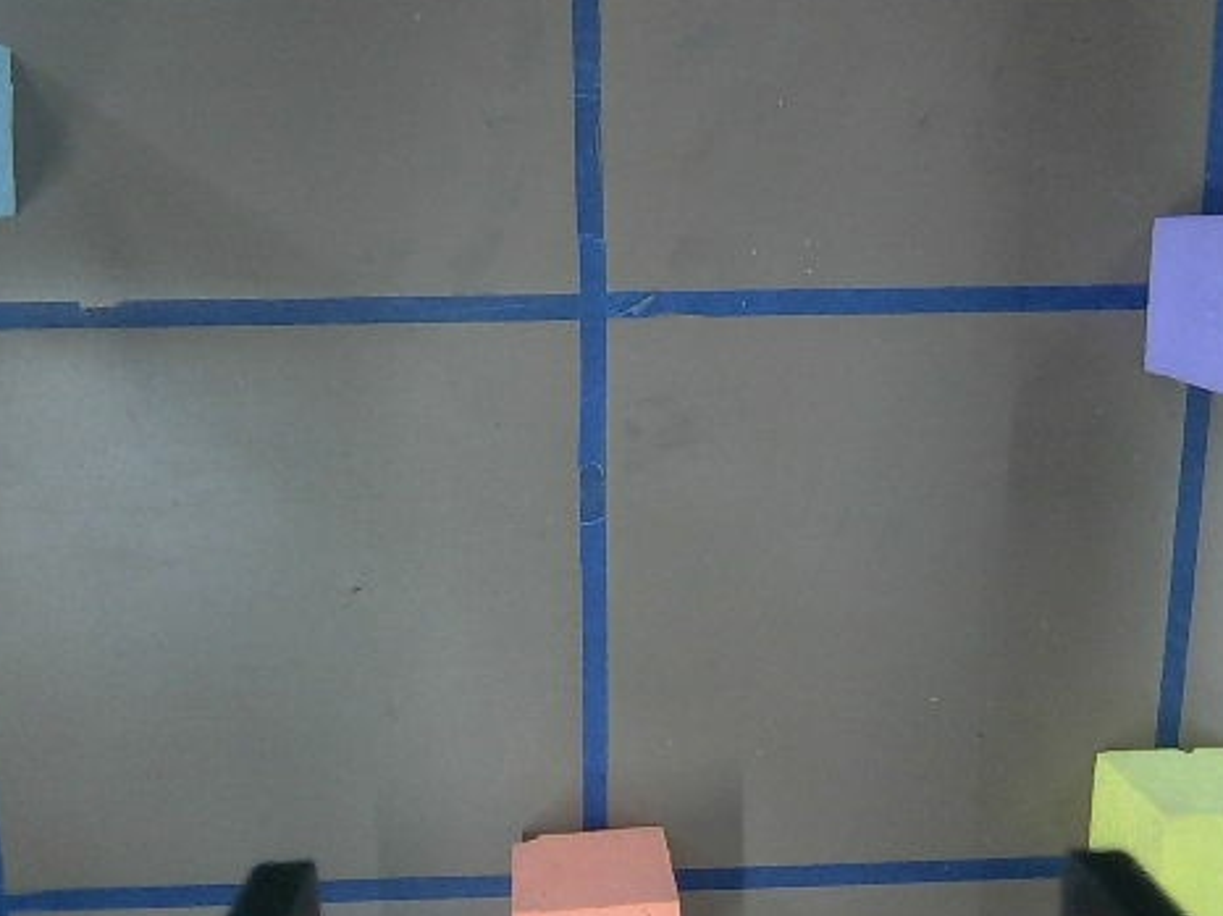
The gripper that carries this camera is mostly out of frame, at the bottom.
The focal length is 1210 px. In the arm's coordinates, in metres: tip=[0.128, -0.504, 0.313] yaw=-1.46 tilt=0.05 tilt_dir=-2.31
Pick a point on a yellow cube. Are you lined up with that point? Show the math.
Yellow cube: at (1213, 825)
Going straight down, the gripper lands at: (600, 490)
Gap right in the image ≈ 0.221 m
Gap up in the image ≈ -0.122 m
Image right, in the arm's axes = (cos(yaw), sin(yaw)) = (cos(-1.46), sin(-1.46)) = (0.111, -0.994)
Image up, in the arm's axes = (-sin(yaw), cos(yaw)) = (0.994, 0.111)
Move = gap right × image right + gap up × image up = 0.221 × (0.111, -0.994) + (-0.122) × (0.994, 0.111) = (-0.097, -0.233) m
Target = tip + move = (0.128, -0.504) + (-0.097, -0.233) = (0.031, -0.737) m
Distance to move = √((-0.097)² + (-0.233)²) = 0.252 m
Lined up (within 0.02 m)? 0.252 ≥ 0.02, so no
